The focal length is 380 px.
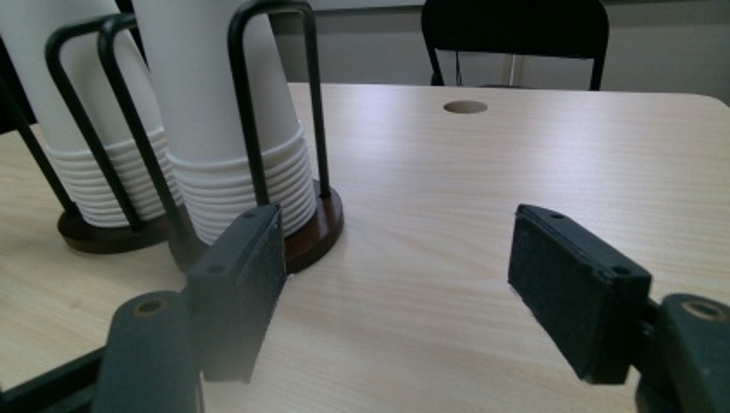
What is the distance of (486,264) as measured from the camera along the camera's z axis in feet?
0.657

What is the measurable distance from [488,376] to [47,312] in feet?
0.723

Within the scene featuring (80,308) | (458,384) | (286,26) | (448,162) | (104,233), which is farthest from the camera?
(286,26)

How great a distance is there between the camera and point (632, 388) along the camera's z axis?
0.135m

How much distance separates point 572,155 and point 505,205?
10.1cm

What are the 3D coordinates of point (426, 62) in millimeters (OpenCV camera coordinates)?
(248, -575, 1498)

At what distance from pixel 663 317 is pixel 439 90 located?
461 millimetres

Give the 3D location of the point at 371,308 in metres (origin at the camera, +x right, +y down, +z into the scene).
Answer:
(0.003, 0.050, 0.180)

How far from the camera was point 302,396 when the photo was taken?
0.144 metres

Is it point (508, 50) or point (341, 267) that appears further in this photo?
point (508, 50)

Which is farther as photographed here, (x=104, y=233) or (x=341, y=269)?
(x=104, y=233)

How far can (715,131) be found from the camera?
0.321 meters

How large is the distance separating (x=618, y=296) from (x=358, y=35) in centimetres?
165.1

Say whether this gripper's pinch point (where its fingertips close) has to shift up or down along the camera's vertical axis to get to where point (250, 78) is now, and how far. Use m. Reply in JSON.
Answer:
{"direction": "up", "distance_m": 0.065}

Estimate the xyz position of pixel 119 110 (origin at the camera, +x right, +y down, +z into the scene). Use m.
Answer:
(-0.140, -0.055, 0.213)

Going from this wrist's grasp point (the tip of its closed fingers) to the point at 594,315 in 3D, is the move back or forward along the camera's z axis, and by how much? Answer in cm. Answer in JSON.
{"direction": "back", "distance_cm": 4.3}

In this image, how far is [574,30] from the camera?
790 mm

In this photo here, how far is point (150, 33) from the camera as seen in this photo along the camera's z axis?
16.5 centimetres

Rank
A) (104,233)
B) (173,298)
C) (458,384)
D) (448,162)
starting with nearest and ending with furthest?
(173,298) < (458,384) < (104,233) < (448,162)

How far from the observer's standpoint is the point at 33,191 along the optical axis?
1.050ft

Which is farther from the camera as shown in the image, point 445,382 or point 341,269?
point 341,269

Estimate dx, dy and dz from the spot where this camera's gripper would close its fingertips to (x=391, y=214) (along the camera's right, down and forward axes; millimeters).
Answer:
(9, -1, 136)

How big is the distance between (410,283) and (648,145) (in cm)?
25.6

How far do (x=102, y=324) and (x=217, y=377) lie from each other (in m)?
0.154

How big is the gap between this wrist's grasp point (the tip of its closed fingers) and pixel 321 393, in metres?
0.078

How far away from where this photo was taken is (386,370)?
5.95 inches

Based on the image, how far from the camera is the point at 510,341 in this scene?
15.8 cm
